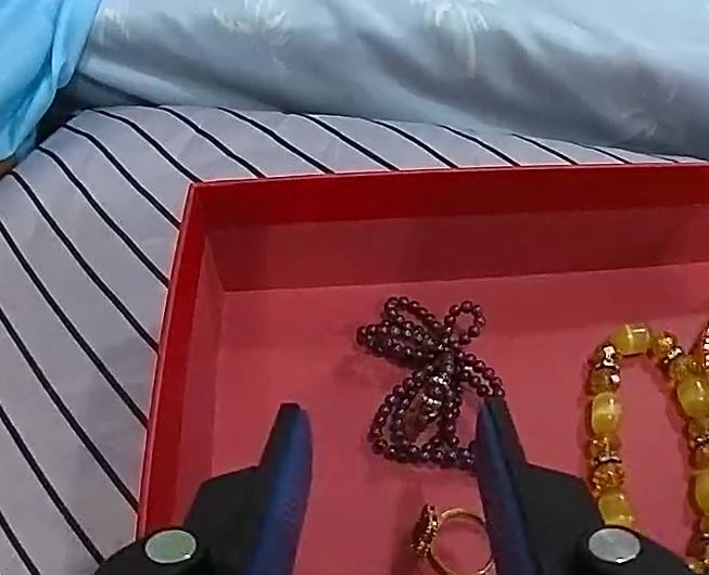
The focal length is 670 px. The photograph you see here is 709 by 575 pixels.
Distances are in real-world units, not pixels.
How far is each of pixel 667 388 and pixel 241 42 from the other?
21.9 cm

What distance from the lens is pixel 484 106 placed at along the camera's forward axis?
273mm

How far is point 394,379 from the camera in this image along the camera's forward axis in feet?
0.644

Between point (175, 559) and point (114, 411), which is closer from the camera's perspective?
point (175, 559)

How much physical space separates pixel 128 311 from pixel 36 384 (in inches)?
1.60

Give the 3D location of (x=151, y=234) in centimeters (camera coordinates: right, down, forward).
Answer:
(-7.5, -1.9, 24.0)

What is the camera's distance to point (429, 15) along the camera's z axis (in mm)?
262

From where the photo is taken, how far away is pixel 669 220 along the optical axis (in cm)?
20.1

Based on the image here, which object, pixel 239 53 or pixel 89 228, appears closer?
pixel 89 228

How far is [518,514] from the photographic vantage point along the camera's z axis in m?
0.087

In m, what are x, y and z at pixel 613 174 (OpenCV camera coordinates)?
(0.077, -0.033, 0.186)

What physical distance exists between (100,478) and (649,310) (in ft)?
0.593

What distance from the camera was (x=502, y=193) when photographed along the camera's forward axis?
7.52 inches

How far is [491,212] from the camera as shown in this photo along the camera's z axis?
19.5 cm

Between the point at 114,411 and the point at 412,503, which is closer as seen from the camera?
the point at 412,503

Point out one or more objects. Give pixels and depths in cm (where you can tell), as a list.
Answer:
- dark purple bead string (428,371)
- small gold ring (457,538)
- red tray (172,365): 15.4 cm

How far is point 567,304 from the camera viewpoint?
21.0cm

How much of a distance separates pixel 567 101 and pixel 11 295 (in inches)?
9.22
